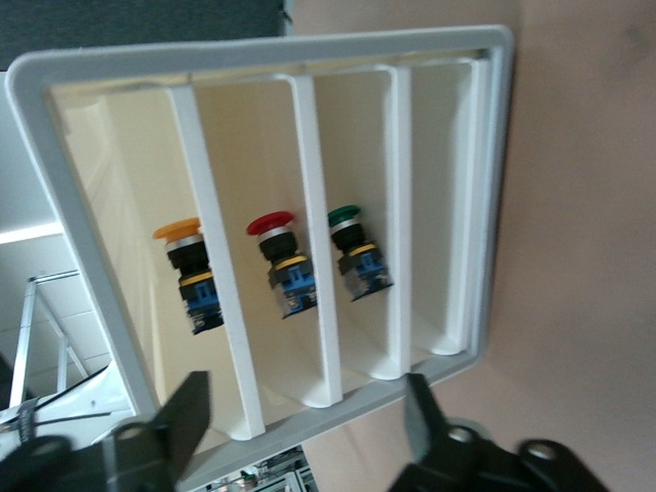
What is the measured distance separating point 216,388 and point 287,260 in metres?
0.116

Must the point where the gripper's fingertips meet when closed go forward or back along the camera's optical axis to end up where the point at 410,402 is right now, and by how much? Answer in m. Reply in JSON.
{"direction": "back", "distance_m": 0.022}

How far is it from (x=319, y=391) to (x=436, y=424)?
21.8cm

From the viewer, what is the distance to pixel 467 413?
418 mm

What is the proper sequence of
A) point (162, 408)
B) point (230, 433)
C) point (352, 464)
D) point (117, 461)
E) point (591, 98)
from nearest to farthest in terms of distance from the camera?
point (117, 461), point (162, 408), point (591, 98), point (230, 433), point (352, 464)

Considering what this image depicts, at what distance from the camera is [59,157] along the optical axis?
18.3 centimetres

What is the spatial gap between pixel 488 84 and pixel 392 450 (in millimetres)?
557

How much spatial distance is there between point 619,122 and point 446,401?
0.336m

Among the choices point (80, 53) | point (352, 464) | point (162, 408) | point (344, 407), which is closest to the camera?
point (162, 408)

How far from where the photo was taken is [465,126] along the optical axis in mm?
296

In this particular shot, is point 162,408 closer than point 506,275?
Yes

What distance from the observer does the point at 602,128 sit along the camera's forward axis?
232 mm

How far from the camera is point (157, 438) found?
0.362 ft

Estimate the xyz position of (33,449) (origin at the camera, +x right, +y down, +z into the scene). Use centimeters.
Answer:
(-7.5, 5.0, 9.9)

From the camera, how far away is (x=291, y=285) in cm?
28.8

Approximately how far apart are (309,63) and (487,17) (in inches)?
6.26

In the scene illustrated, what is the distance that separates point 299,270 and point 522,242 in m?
0.172

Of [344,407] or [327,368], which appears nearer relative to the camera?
[327,368]

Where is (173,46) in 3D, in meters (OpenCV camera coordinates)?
(-0.074, -0.095, 0.184)

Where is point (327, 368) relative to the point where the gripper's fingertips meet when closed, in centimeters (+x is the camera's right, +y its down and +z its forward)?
(0.7, 2.8, 13.9)

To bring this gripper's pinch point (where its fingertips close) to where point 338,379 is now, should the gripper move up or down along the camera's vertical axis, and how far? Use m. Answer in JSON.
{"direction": "down", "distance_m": 0.039}

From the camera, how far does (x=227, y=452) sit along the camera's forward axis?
10.88 inches

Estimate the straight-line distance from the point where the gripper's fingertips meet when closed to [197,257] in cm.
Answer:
14.1

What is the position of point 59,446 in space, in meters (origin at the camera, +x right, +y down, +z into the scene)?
(-0.070, 0.051, 0.102)

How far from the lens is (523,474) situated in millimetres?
98

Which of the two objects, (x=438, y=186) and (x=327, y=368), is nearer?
(x=327, y=368)

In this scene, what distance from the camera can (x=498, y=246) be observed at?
32.8cm
